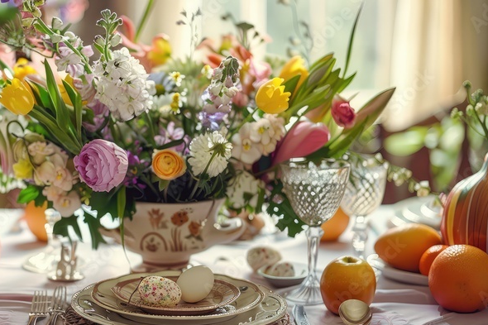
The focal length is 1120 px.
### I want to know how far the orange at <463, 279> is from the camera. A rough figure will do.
1.3 m

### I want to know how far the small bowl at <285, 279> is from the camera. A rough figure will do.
1.4 m

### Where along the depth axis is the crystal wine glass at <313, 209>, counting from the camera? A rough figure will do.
1.3 m

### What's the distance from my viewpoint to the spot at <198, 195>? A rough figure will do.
1.4 m

